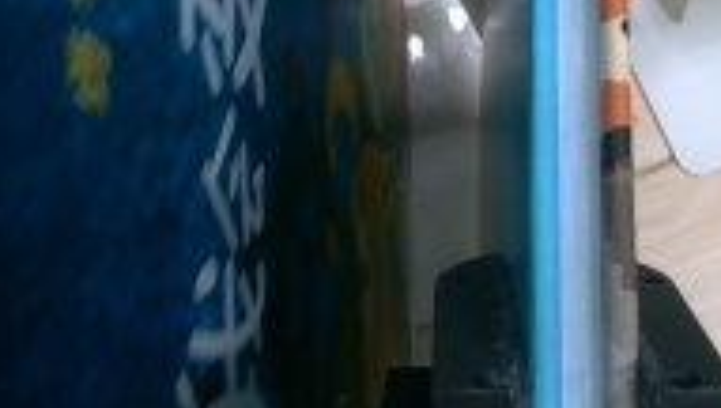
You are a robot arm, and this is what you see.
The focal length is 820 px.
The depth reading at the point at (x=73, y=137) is 8.4 cm.
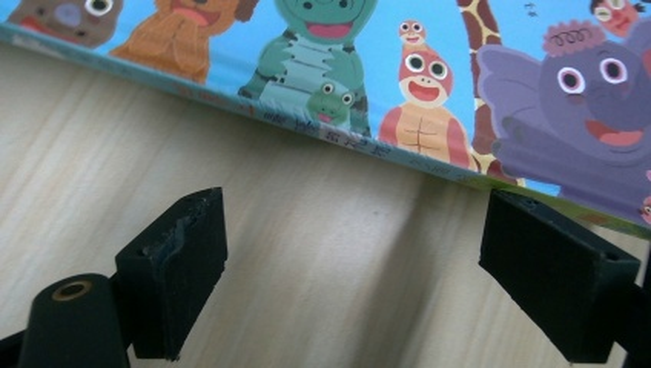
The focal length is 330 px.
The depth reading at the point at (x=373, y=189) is 12.4 cm.
